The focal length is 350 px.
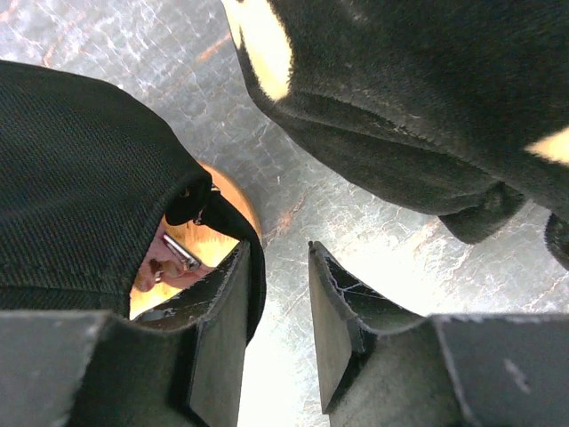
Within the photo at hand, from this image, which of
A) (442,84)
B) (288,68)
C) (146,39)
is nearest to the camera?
(442,84)

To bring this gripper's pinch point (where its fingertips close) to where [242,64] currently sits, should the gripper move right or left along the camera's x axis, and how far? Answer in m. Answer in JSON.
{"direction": "left", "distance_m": 0.022}

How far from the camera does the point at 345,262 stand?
0.999 feet

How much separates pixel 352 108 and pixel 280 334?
0.226 m

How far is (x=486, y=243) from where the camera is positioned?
291 millimetres

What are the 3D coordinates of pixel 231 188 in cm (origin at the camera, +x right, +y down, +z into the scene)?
(-4.5, -2.2, 29.6)

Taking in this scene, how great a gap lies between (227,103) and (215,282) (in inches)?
9.81

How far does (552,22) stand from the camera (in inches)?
3.82

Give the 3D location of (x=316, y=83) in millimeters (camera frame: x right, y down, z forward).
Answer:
(13, -54, 142)

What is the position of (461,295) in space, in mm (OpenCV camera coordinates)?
(151, 69, 294)

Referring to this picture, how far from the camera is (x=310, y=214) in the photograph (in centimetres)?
30.7

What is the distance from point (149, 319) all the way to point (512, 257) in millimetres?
310

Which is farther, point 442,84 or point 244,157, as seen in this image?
point 244,157

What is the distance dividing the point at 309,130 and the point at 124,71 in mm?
230

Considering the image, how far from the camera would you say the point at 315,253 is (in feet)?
0.422

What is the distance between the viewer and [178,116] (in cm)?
32.0

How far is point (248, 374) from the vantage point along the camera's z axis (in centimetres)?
31.5

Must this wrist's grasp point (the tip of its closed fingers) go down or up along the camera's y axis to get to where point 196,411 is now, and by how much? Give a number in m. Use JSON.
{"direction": "down", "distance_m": 0.020}

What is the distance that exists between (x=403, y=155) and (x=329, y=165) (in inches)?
2.48

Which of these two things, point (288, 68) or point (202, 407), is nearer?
point (202, 407)

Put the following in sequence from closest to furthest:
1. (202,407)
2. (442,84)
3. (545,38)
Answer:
1. (202,407)
2. (545,38)
3. (442,84)

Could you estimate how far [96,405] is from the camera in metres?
0.031

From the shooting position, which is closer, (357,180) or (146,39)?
(357,180)

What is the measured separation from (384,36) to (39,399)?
0.130 metres

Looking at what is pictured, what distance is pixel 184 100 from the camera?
1.046 feet

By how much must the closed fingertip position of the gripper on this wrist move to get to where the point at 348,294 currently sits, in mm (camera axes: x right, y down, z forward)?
(18, 4, -59)

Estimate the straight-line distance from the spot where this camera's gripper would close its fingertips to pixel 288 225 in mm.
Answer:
160
